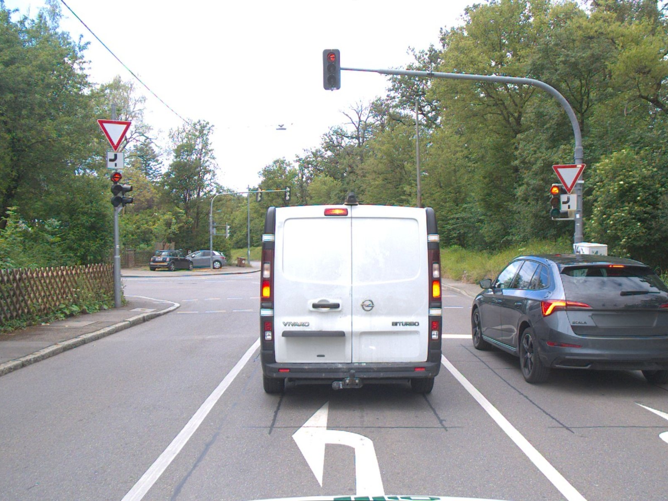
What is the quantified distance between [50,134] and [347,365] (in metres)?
12.4

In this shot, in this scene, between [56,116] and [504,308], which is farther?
[56,116]

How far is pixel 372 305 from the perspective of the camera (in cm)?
651

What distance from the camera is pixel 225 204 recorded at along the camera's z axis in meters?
69.5

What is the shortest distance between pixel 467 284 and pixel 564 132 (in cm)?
679

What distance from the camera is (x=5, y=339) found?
11196mm

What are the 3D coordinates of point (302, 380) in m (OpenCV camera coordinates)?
(-0.30, 1.19, 6.47)

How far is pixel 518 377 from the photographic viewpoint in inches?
323

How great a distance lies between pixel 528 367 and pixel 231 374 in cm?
362

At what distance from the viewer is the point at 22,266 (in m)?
13.8

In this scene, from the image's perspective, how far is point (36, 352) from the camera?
32.9 feet

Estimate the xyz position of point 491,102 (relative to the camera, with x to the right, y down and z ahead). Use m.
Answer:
(8.28, -7.37, 35.11)

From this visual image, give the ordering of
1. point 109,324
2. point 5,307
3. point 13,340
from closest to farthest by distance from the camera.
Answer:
point 13,340 < point 5,307 < point 109,324

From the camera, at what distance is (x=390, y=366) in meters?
6.53

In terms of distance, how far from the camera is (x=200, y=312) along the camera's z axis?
1725 centimetres

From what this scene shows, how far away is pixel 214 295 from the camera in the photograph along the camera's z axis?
74.9 ft

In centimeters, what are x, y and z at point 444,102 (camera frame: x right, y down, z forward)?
(564, -724, 3434)

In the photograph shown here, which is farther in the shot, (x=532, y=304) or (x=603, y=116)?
(x=603, y=116)

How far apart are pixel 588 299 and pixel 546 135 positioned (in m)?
19.9

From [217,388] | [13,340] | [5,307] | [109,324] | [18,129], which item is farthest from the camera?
[18,129]

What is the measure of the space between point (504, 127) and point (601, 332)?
102 feet

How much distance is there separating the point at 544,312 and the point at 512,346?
1.42m

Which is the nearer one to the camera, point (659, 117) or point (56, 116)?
point (56, 116)
